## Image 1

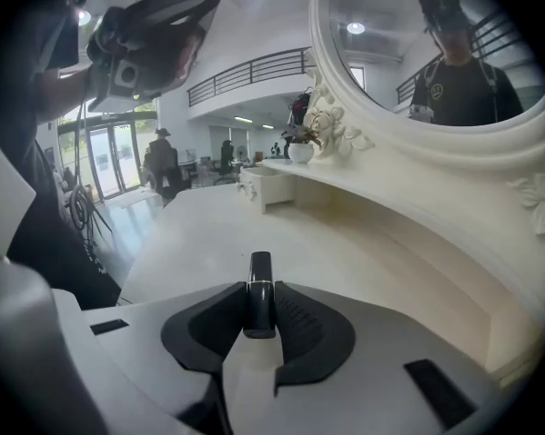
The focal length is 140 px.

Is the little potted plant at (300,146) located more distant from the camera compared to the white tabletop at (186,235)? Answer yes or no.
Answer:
yes
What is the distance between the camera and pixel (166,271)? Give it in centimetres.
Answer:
13.9 cm
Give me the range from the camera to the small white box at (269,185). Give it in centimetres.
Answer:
27.0 cm
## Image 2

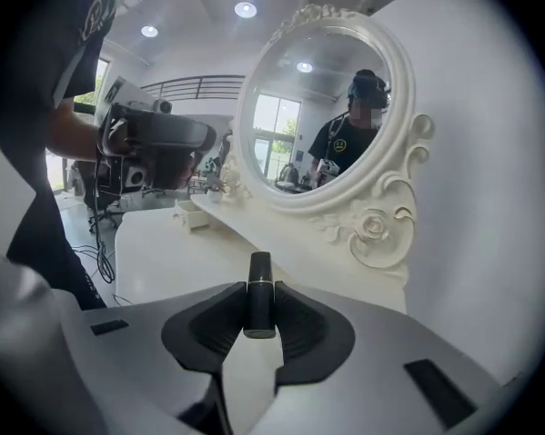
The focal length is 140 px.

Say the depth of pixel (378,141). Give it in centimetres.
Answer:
20.4 cm
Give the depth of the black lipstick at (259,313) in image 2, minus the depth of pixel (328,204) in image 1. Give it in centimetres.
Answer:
-22.5 cm
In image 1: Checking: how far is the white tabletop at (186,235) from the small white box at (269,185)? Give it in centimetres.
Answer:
18.2 cm
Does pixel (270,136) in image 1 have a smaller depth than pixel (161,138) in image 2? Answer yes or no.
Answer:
no
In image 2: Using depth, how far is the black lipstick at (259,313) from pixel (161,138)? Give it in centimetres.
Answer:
17.5 cm
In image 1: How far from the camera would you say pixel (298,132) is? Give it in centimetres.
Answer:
28.2 cm
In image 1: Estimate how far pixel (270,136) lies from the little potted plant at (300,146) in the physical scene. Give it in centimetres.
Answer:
456.7 cm
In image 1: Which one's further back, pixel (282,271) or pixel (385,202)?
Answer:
pixel (282,271)
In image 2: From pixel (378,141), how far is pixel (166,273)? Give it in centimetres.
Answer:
51.8 cm
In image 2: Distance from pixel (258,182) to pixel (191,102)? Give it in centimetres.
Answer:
429.7 cm
